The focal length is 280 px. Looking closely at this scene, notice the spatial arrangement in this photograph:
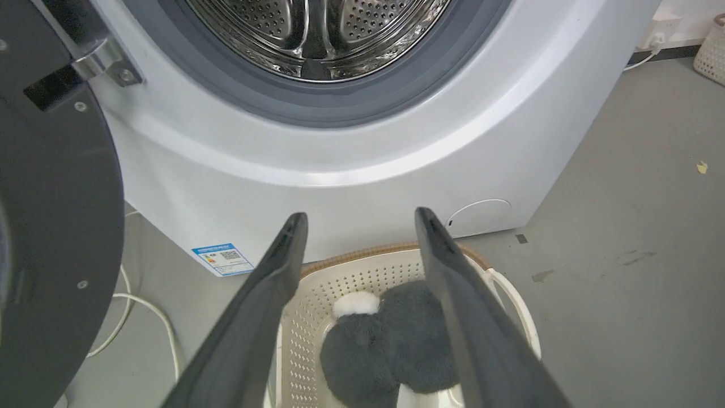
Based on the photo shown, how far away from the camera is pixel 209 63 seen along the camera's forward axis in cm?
25.6

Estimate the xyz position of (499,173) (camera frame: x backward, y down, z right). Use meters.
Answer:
(-0.395, -0.034, 0.204)

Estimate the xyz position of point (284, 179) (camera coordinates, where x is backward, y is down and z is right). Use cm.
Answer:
(-36.3, -2.3, -9.8)

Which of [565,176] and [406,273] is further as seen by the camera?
[565,176]

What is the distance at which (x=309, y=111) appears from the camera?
308 millimetres

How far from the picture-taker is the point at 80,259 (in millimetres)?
230

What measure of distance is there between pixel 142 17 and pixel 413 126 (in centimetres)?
28.0

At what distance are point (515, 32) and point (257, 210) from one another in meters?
0.375

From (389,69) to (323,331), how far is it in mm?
418

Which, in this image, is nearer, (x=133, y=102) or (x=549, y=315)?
(x=133, y=102)

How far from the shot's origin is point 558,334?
0.437 m

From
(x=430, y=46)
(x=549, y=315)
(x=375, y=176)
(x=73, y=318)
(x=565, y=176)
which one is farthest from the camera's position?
(x=565, y=176)

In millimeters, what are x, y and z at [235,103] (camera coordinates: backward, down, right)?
(-290, -99, -130)

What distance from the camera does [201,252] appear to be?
0.462m

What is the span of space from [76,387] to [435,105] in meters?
0.770

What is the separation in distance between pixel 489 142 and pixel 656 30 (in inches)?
37.61

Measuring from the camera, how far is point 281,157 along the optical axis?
0.351 meters

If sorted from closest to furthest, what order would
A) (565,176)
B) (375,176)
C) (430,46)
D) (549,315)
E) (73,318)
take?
1. (73,318)
2. (430,46)
3. (375,176)
4. (549,315)
5. (565,176)

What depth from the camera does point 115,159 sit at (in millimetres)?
243

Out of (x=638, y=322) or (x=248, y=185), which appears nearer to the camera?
(x=248, y=185)

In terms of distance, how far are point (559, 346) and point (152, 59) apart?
2.142 ft

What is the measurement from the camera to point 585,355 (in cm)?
41.3

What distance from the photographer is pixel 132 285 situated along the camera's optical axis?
0.588 meters
